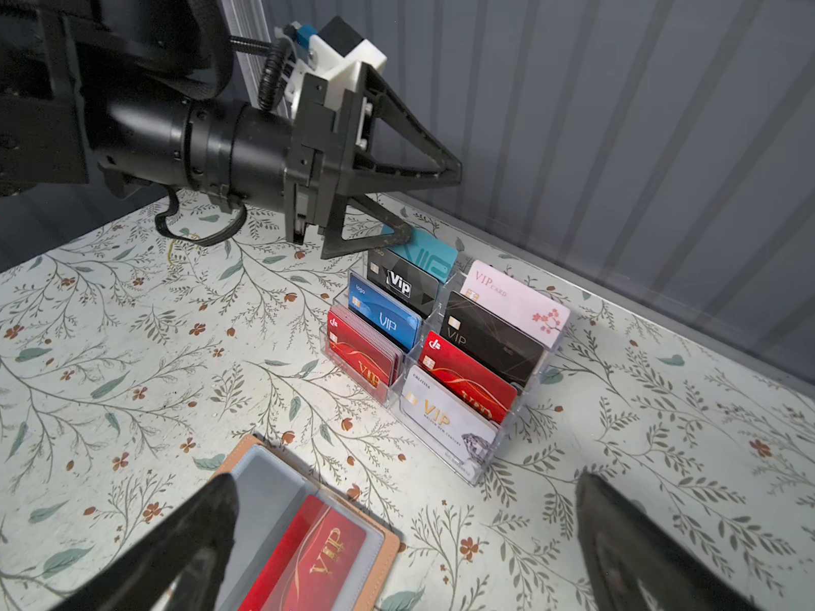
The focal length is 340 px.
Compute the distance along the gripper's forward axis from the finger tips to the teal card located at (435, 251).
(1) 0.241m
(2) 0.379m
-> 1
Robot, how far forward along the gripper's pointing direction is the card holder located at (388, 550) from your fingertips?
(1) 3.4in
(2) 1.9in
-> 1
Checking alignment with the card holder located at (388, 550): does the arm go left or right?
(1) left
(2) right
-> 1
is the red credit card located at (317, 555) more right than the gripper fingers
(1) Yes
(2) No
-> 2
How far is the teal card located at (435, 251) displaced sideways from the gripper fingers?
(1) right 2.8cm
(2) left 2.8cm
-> 1
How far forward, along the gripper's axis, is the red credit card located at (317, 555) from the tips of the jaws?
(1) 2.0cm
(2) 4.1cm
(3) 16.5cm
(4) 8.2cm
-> 4
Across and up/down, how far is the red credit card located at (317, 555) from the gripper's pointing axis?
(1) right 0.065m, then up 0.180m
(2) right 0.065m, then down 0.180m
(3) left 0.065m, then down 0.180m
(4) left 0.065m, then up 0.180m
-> 3
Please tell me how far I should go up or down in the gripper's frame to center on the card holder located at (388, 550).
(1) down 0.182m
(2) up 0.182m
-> 1
